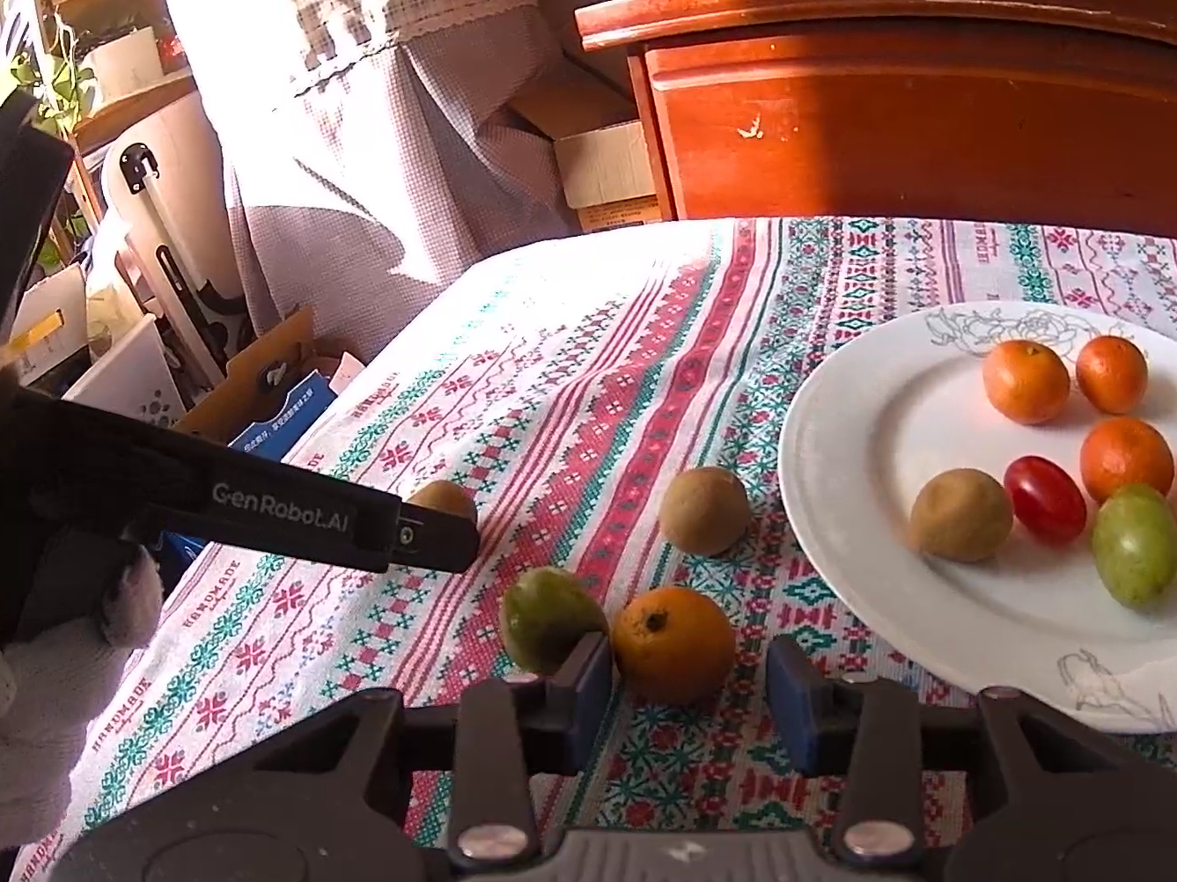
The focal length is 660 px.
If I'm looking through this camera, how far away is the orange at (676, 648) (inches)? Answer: Approx. 6.0 in
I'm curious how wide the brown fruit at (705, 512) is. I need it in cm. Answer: Approx. 2.7 cm
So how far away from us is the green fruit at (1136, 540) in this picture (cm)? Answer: Approx. 14.3 cm
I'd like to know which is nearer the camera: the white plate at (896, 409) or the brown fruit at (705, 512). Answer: The brown fruit
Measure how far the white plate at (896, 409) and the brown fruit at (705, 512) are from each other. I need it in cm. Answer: Approx. 8.9 cm
